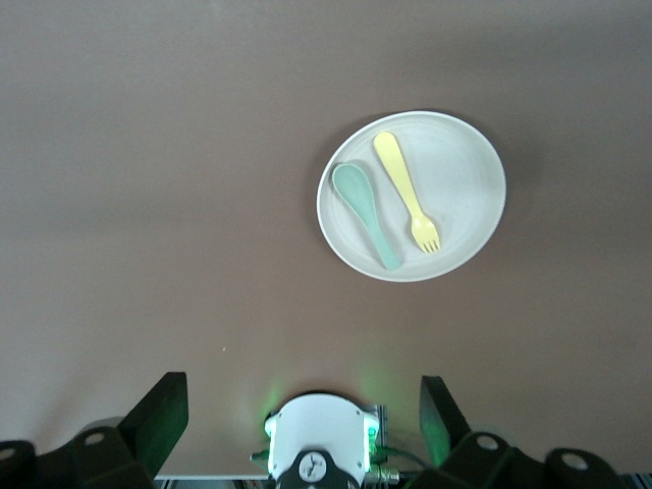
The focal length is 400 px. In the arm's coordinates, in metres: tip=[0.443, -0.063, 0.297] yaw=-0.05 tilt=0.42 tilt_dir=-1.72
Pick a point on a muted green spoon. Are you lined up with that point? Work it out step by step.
Muted green spoon: pixel (351, 183)
Spot straight below the gripper: (329, 173)
Gap right in the picture ~ 0.024 m
Gap up in the picture ~ -0.013 m
Picture right, in the arm's axes = (cos(yaw), sin(yaw)) = (cos(-0.05), sin(-0.05)) = (0.999, -0.050)
Picture up, in the arm's axes = (-sin(yaw), cos(yaw)) = (0.050, 0.999)
Move = gap right * picture right + gap up * picture up = 0.024 * (0.999, -0.050) + (-0.013) * (0.050, 0.999) = (0.023, -0.014) m
New position = tip + move = (0.443, -0.063) + (0.023, -0.014) = (0.466, -0.077) m
Distance to move = sqrt(0.023**2 + (-0.014)**2) = 0.027 m
Lined up (within 0.02 m)? 0.027 >= 0.02, so no
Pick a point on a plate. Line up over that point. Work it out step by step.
Plate: pixel (455, 170)
Spot straight below the gripper: (329, 173)
Gap right in the picture ~ 0.135 m
Gap up in the picture ~ 0.000 m
Picture right, in the arm's axes = (cos(yaw), sin(yaw)) = (cos(-0.05), sin(-0.05)) = (0.999, -0.050)
Picture up, in the arm's axes = (-sin(yaw), cos(yaw)) = (0.050, 0.999)
Move = gap right * picture right + gap up * picture up = 0.135 * (0.999, -0.050) + 0.000 * (0.050, 0.999) = (0.135, -0.007) m
New position = tip + move = (0.443, -0.063) + (0.135, -0.007) = (0.578, -0.070) m
Distance to move = sqrt(0.135**2 + (-0.007)**2) = 0.135 m
Lined up before moving (within 0.02 m)? 0.135 >= 0.02, so no
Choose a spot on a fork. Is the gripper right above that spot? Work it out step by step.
Fork: pixel (424, 231)
Spot straight below the gripper: (329, 173)
Gap right in the picture ~ 0.108 m
Gap up in the picture ~ -0.073 m
Picture right, in the arm's axes = (cos(yaw), sin(yaw)) = (cos(-0.05), sin(-0.05)) = (0.999, -0.050)
Picture up, in the arm's axes = (-sin(yaw), cos(yaw)) = (0.050, 0.999)
Move = gap right * picture right + gap up * picture up = 0.108 * (0.999, -0.050) + (-0.073) * (0.050, 0.999) = (0.104, -0.078) m
New position = tip + move = (0.443, -0.063) + (0.104, -0.078) = (0.547, -0.141) m
Distance to move = sqrt(0.104**2 + (-0.078)**2) = 0.130 m
Lined up (within 0.02 m)? 0.130 >= 0.02, so no
